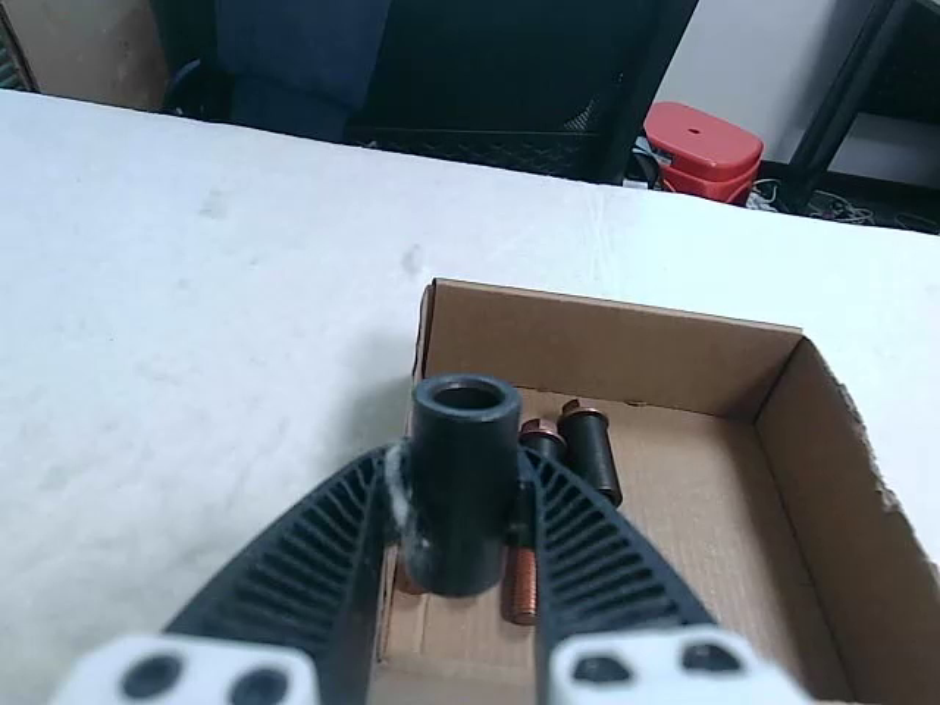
max dimension of the dark sleeve ... 4 cm.
the dark sleeve depth from viewpoint ... 11 cm.
